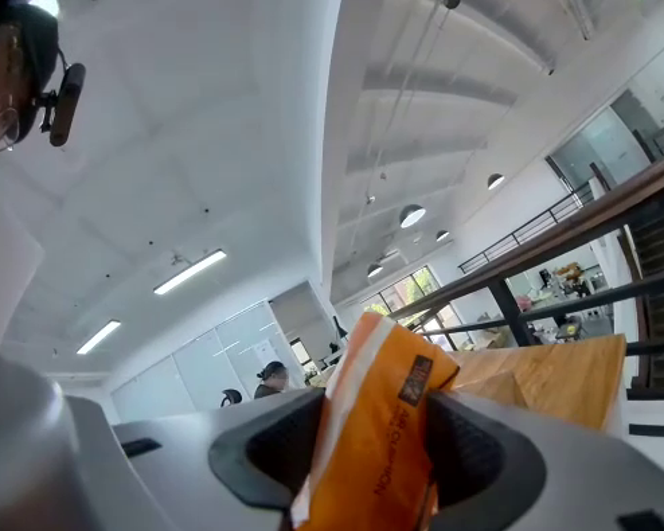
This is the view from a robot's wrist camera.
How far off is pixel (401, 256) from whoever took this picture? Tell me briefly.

Approximately 6.45 meters.

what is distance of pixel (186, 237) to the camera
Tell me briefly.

About 3.39 meters from the camera.

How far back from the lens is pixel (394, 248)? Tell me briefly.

The camera is 6.61 meters from pixel (394, 248).

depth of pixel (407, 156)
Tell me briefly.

That's 4.11 meters.

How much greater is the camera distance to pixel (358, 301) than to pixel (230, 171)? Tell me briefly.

About 3.72 meters.

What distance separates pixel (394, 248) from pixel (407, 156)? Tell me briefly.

Looks like 3.16 meters.

